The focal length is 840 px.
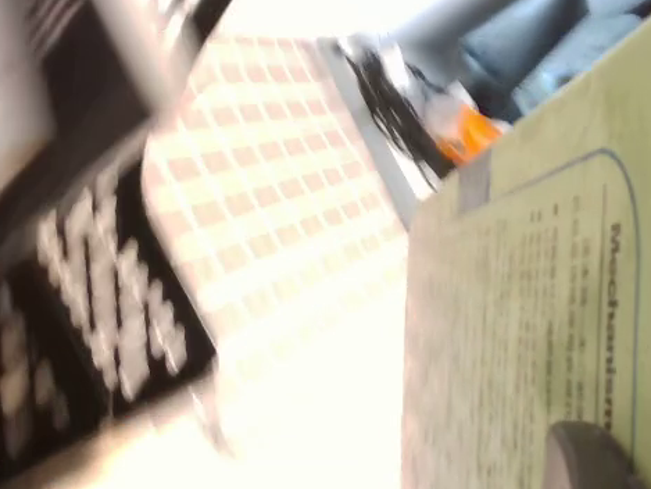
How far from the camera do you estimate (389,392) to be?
837mm

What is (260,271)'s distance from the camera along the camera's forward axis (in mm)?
771

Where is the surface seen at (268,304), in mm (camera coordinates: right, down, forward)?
(-51, 54, 752)

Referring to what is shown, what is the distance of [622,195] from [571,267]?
0.018 meters

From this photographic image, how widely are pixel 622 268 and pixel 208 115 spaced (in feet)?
2.529

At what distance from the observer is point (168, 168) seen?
74.9 centimetres

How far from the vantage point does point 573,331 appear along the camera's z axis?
11.8 cm

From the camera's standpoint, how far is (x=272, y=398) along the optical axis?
686mm

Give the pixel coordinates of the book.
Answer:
(539, 317)

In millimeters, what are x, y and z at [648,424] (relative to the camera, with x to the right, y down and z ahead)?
(36, 20, 92)

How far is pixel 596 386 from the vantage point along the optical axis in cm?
10.8

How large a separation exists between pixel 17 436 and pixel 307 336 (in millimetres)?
362

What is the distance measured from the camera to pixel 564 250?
12.6cm

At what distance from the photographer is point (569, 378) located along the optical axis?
118 mm
